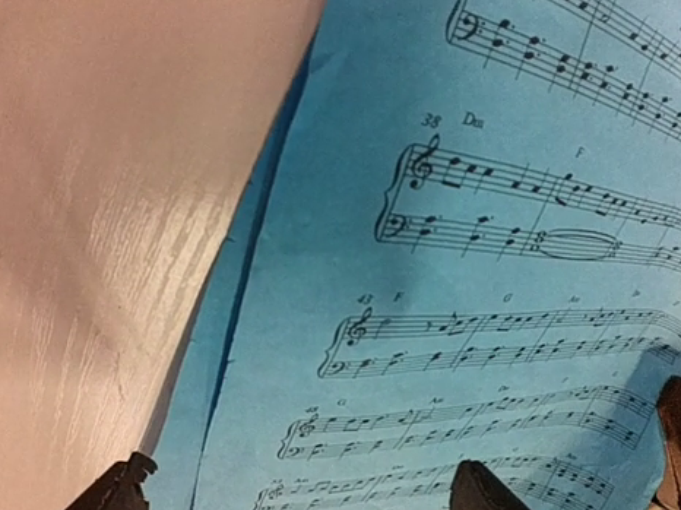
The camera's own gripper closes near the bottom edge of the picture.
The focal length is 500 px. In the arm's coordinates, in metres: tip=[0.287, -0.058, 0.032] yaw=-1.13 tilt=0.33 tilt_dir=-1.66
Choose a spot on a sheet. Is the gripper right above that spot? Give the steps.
Sheet: pixel (522, 228)
Going straight down, the gripper lands at: (263, 376)
Offset right in the picture ≈ 0.064 m
Offset up in the picture ≈ 0.034 m
Picture right, in the arm's axes = (cos(yaw), sin(yaw)) = (cos(-1.13), sin(-1.13)) = (0.427, -0.904)
Picture up, in the arm's axes = (-sin(yaw), cos(yaw)) = (0.904, 0.427)
Move = offset right · picture right + offset up · picture up = 0.064 · (0.427, -0.904) + 0.034 · (0.904, 0.427) = (0.058, -0.043) m
New position = tip + move = (0.287, -0.058) + (0.058, -0.043) = (0.345, -0.101) m
Length of the move = √(0.058² + (-0.043)²) = 0.072 m
Lined up (within 0.02 m)? 0.072 ≥ 0.02, so no
